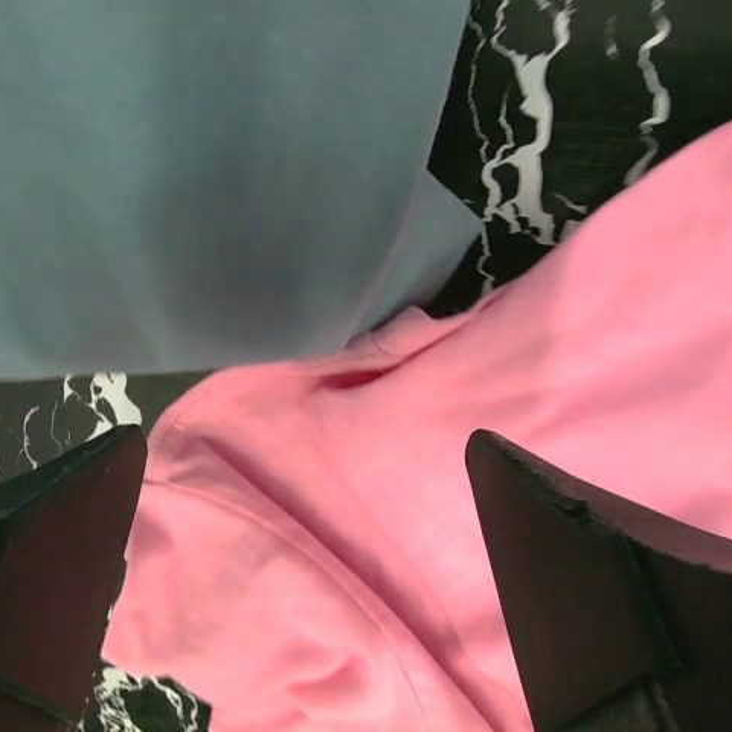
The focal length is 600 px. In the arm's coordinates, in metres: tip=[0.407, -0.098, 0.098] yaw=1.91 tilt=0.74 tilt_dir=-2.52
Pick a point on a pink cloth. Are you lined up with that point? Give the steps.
Pink cloth: pixel (308, 586)
Going straight down, the gripper lands at: (356, 391)
Gap right in the picture ≈ -0.015 m
Gap up in the picture ≈ -0.074 m
Picture right, in the arm's axes = (cos(yaw), sin(yaw)) = (cos(1.91), sin(1.91)) = (-0.333, 0.943)
Picture up, in the arm's axes = (-sin(yaw), cos(yaw)) = (-0.943, -0.333)
Move = gap right × picture right + gap up × picture up = -0.015 × (-0.333, 0.943) + (-0.074) × (-0.943, -0.333) = (0.075, 0.010) m
Goal = tip + move = (0.407, -0.098) + (0.075, 0.010) = (0.482, -0.088) m
Length of the move = √(0.075² + 0.010²) = 0.076 m
Lined up (within 0.02 m)? 0.076 ≥ 0.02, so no
